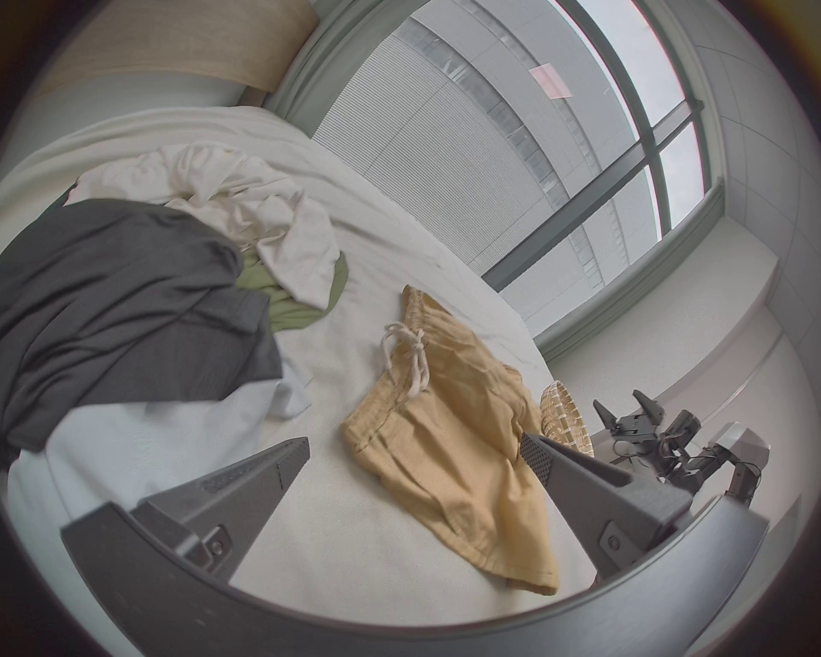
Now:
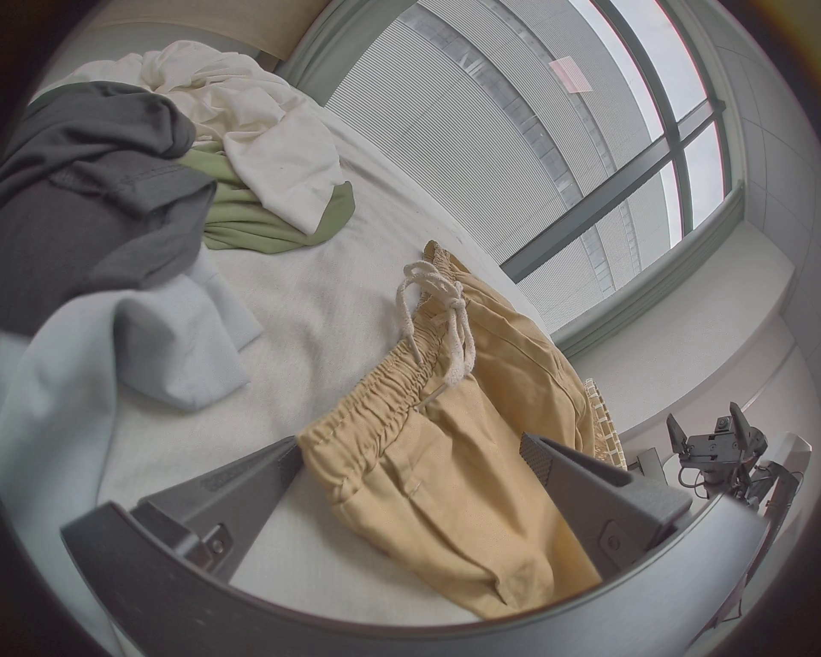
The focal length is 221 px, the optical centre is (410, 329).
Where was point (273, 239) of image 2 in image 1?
[304, 318]
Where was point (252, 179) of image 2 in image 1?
[286, 282]
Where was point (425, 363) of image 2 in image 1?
[399, 384]
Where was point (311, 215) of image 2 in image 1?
[323, 296]
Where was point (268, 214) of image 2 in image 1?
[299, 304]
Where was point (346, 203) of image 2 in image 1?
[343, 274]
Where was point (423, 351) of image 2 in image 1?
[397, 377]
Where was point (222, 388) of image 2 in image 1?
[301, 406]
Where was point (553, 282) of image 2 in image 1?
[541, 283]
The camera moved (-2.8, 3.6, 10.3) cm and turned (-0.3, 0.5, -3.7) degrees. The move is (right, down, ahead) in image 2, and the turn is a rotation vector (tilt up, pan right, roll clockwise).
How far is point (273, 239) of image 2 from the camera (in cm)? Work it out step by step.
Same point in image 1: (304, 318)
Lens distortion: too large to triangulate
Depth ≈ 11.9 cm
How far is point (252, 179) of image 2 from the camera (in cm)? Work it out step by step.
Same point in image 1: (286, 282)
Lens distortion: too large to triangulate
Depth ≈ 10.1 cm
